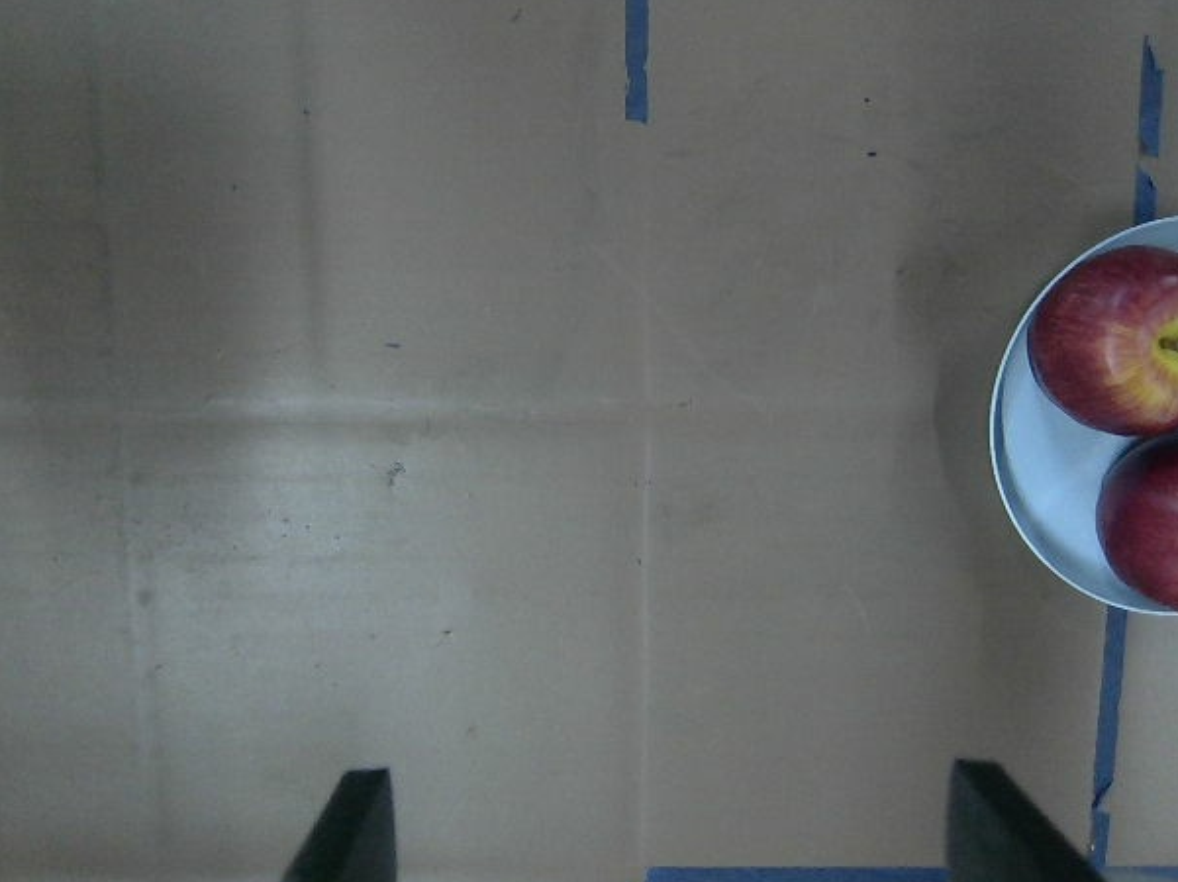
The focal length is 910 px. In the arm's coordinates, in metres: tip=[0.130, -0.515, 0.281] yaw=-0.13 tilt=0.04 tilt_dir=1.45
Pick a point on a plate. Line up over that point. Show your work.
Plate: at (1053, 459)
Spot straight below the gripper: (628, 546)
Gap right in the image ~ 0.200 m
Gap up in the image ~ 0.039 m
Image right, in the arm's axes = (cos(yaw), sin(yaw)) = (cos(-0.13), sin(-0.13)) = (0.992, -0.130)
Image up, in the arm's axes = (-sin(yaw), cos(yaw)) = (0.130, 0.992)
Move = gap right * image right + gap up * image up = 0.200 * (0.992, -0.130) + 0.039 * (0.130, 0.992) = (0.203, 0.013) m
New position = tip + move = (0.130, -0.515) + (0.203, 0.013) = (0.333, -0.502) m
Distance to move = sqrt(0.203**2 + 0.013**2) = 0.203 m
Lined up before moving (within 0.02 m)? 0.203 >= 0.02, so no
